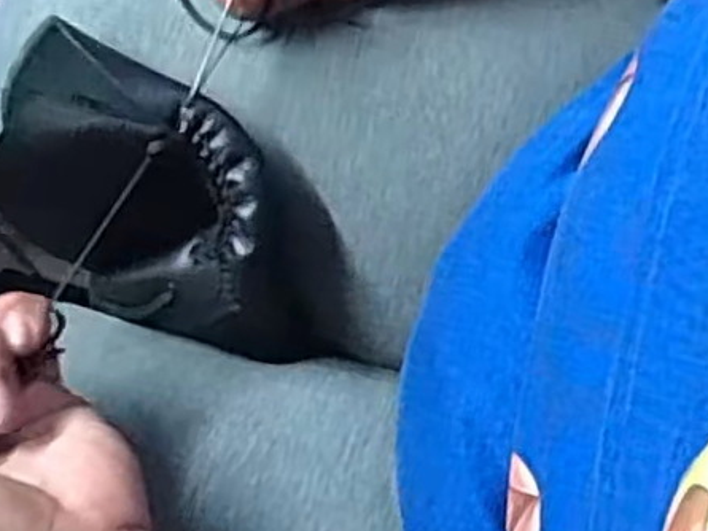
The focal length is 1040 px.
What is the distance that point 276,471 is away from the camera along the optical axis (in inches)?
13.64

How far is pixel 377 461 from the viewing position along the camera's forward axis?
0.356 metres

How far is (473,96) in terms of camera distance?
0.355 m

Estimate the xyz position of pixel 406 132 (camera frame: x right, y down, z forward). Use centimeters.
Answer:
(1.8, -4.6, 35.6)

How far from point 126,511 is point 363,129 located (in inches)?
5.88

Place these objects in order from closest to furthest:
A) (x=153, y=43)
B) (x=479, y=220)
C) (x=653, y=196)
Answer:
1. (x=653, y=196)
2. (x=479, y=220)
3. (x=153, y=43)

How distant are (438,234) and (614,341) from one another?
0.151 metres

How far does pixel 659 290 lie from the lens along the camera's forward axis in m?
0.203

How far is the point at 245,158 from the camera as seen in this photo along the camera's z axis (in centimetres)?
34.7

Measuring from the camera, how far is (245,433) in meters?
0.353

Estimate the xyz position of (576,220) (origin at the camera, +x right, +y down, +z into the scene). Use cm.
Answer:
(5.4, -1.1, 25.0)

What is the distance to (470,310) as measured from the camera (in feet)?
1.005

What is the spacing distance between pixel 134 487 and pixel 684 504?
0.547 feet

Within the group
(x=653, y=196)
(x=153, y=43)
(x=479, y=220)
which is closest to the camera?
(x=653, y=196)

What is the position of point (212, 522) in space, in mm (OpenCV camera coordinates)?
(-45, 82, 335)

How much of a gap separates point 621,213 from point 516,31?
0.471 feet

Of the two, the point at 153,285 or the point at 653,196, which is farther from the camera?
the point at 153,285

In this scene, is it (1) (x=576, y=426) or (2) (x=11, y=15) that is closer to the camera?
(1) (x=576, y=426)

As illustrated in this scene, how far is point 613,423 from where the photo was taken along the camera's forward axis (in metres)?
0.208

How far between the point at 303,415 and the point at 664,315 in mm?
188

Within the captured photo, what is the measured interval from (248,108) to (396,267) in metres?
0.078

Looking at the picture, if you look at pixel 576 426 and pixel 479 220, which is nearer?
pixel 576 426

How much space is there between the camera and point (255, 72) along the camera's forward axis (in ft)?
1.175
